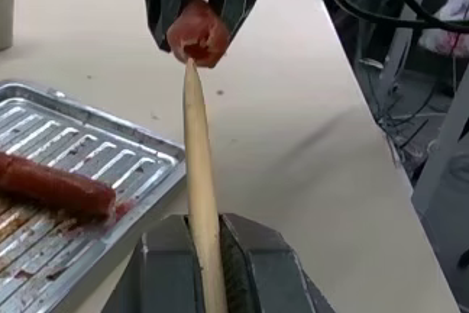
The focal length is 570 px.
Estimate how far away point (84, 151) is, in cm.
33.9
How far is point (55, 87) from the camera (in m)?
0.430
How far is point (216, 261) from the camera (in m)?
0.088
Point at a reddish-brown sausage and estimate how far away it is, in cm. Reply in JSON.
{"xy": [199, 36], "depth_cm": 16.5}
